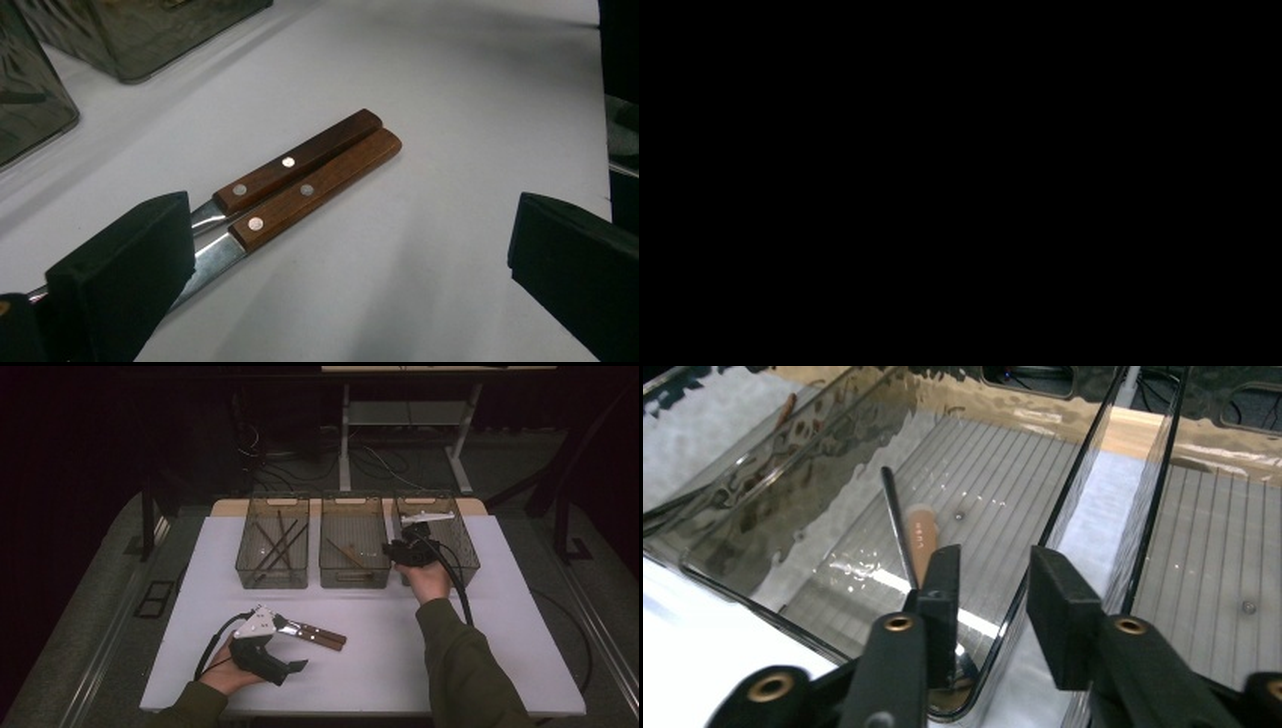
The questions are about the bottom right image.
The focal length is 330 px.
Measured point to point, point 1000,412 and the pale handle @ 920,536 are 15.6 centimeters apart.
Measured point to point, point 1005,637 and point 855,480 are 18.5 centimeters apart.
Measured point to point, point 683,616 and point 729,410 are 20.7 centimeters apart.
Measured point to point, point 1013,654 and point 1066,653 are 12.0 centimeters apart.
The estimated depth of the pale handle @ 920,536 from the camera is 22.8 centimeters.
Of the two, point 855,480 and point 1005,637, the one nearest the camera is point 1005,637.
